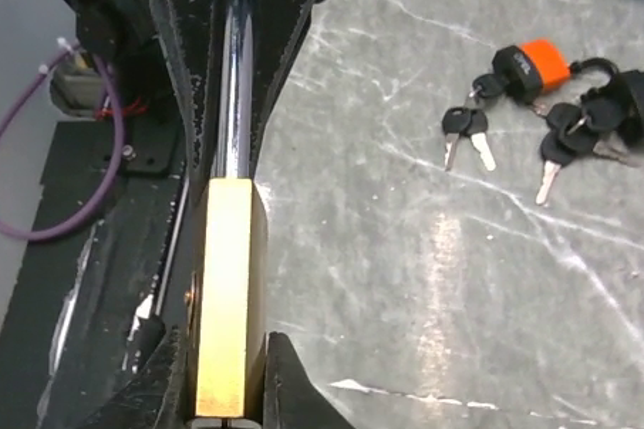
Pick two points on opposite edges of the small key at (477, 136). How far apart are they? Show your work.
Real size ≈ 4.3 cm
Edge pixels: (473, 111), (482, 162)
Size in pixels = √((482 - 473)² + (162 - 111)²) = 52 px
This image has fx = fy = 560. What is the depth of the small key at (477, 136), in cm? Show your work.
Distance from the camera = focal length × real size / size in pixels = 560 × 4.3 / 52 = 46.3 cm
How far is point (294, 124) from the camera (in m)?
0.47
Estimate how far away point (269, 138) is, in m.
0.47
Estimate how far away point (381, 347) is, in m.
0.40
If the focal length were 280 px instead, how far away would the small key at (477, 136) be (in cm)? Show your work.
Distance from the camera = focal length × real size / size in pixels = 280 × 4.3 / 52 = 23.2 cm
